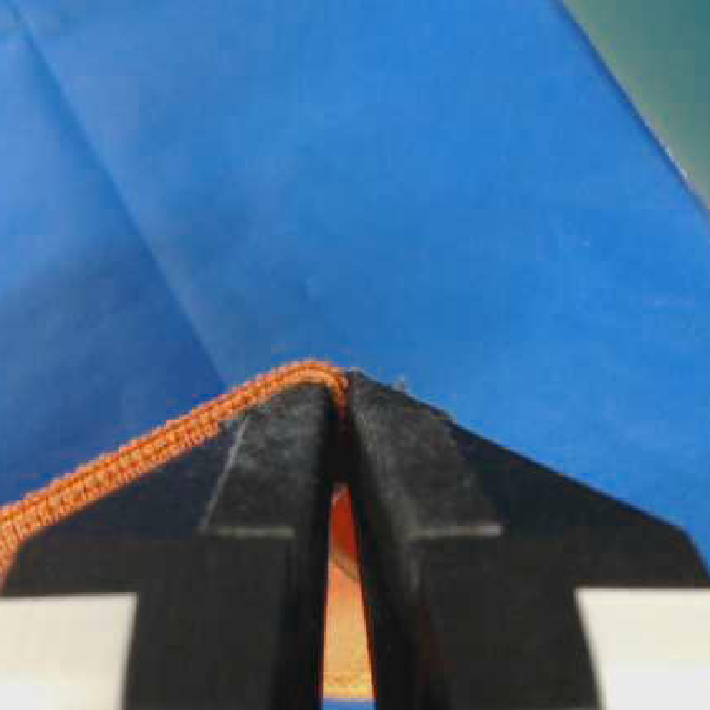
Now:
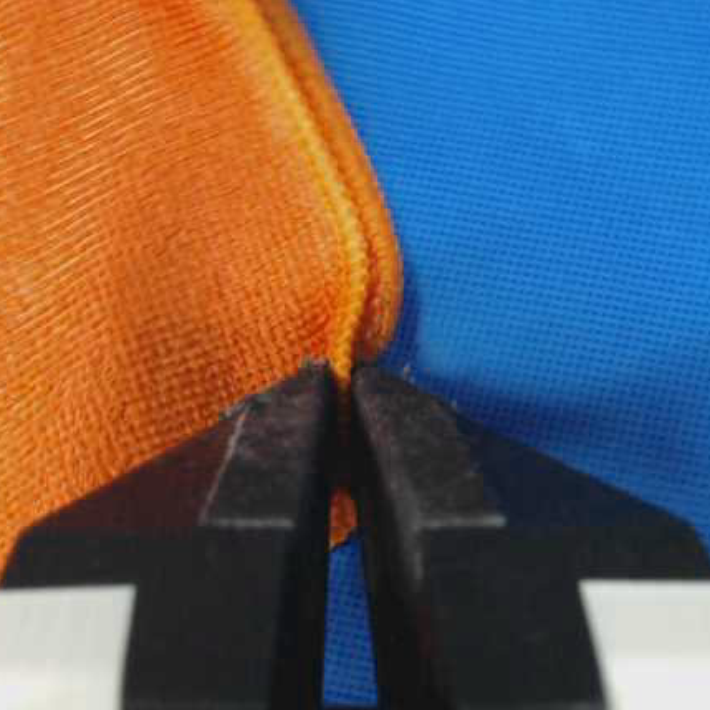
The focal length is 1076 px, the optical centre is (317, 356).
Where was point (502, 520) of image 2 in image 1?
on the gripper
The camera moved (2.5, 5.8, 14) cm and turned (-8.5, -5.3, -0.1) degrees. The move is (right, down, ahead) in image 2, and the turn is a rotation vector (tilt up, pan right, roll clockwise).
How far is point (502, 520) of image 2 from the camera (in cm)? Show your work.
Match in image 1: it moves with the camera, so can't triangulate
Depth: about 8.7 cm
